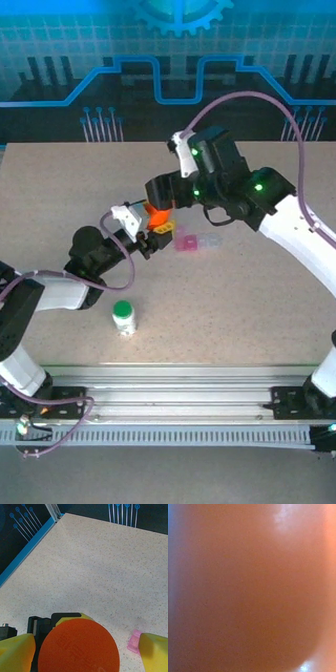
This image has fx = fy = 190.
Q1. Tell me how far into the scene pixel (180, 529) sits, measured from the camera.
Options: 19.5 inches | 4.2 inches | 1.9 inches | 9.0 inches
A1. 1.9 inches

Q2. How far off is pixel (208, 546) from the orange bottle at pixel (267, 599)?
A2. 0.7 inches

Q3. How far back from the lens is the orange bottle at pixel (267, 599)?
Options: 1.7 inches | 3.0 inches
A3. 1.7 inches

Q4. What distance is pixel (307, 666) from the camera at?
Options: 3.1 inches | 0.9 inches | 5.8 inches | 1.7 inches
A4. 1.7 inches

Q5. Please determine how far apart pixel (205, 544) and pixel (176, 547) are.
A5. 0.4 inches

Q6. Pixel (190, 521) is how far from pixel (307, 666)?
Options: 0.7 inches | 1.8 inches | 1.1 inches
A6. 1.8 inches

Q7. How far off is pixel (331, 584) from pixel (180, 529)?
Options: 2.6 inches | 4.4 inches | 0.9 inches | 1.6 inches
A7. 1.6 inches

